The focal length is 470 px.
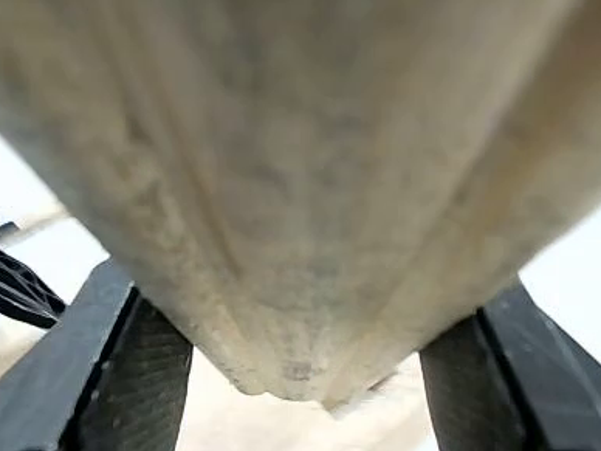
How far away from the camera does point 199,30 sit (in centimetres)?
3.2

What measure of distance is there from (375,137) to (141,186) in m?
0.023

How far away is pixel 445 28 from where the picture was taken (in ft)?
0.105

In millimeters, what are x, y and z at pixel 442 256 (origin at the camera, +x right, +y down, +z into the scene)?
(17, 4, 55)

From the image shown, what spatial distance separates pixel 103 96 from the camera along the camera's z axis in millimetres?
37

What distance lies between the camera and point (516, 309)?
0.065 metres

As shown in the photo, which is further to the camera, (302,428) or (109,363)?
(302,428)

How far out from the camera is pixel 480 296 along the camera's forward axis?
6.2 centimetres

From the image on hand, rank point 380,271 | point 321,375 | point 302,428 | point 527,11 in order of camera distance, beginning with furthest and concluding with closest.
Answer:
point 302,428
point 321,375
point 380,271
point 527,11

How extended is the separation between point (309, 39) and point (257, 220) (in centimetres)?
2.2

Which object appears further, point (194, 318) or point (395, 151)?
point (194, 318)

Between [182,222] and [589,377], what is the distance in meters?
0.052

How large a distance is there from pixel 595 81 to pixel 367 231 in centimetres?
2.4

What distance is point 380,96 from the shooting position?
0.117 feet

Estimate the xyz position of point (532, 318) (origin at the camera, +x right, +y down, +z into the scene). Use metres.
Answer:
(0.031, 0.013, 0.064)

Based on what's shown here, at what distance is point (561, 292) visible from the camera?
286 mm

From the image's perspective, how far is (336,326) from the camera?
6.8cm

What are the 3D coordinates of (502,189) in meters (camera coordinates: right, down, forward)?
(0.019, -0.003, 0.044)

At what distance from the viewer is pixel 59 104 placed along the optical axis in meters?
0.037

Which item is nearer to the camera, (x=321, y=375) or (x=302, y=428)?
(x=321, y=375)

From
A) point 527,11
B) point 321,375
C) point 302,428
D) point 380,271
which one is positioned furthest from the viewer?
point 302,428
